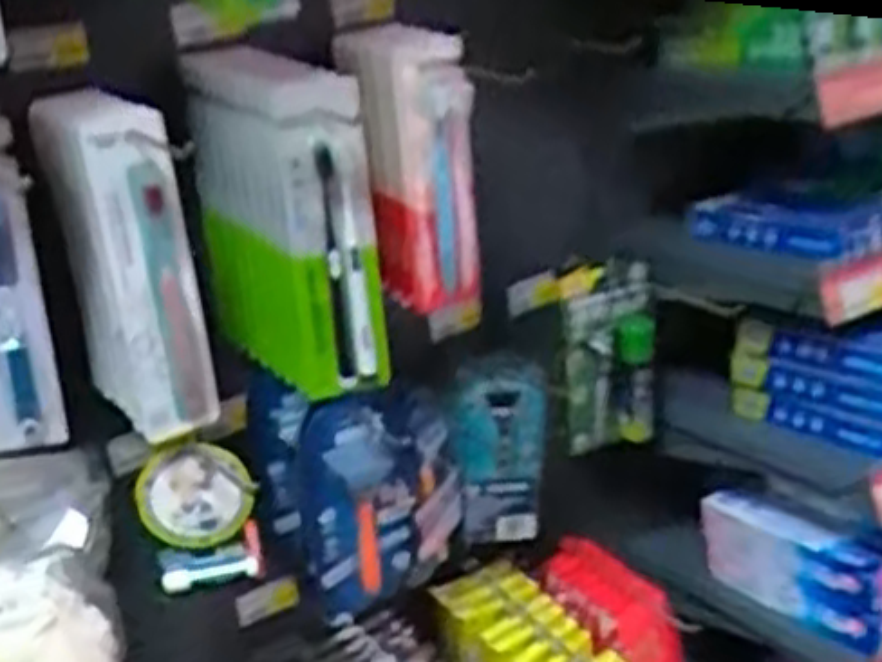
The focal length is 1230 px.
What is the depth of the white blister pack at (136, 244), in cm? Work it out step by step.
Endpoints: (87, 89), (173, 437)
Real size ≈ 26.9 cm
Size in pixels = √((173 - 87)² + (437 - 89)²) = 358 px
Depth = focal length × real size / size in pixels = 1230 × 26.9 / 358 = 92.4 cm
